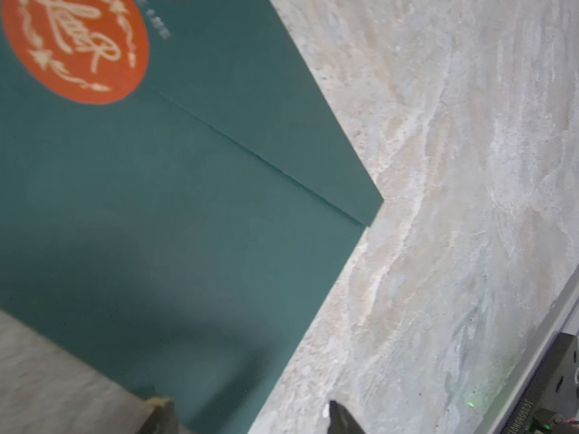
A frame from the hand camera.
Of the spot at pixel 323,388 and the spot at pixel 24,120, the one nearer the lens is the spot at pixel 24,120.
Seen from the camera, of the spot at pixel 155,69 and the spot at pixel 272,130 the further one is the spot at pixel 272,130.
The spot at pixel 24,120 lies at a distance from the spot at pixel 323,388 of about 124 mm.
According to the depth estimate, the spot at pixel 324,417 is 129 mm from the camera.
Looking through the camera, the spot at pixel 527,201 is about 244 mm away.
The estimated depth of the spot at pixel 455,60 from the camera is 176 mm.
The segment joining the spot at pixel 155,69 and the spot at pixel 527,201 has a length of 253 mm.
